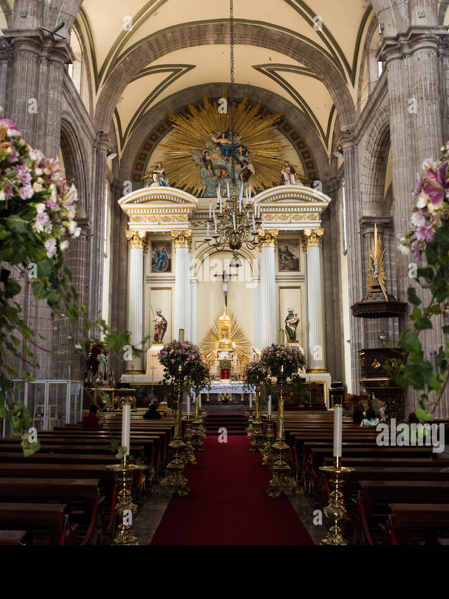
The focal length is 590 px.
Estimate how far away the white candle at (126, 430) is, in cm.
373.0
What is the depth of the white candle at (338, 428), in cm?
334.4
